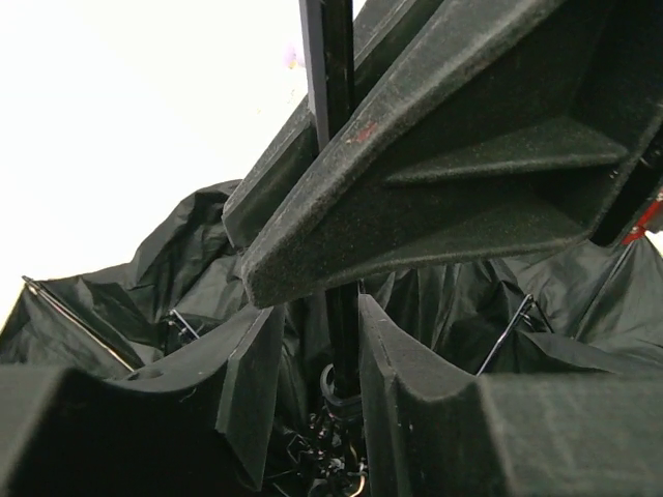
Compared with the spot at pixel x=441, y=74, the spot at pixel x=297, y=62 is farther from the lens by 77.5 cm.
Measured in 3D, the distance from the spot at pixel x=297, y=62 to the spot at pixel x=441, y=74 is 86.3 cm.
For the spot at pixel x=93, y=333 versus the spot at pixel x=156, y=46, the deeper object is the spot at pixel x=156, y=46.
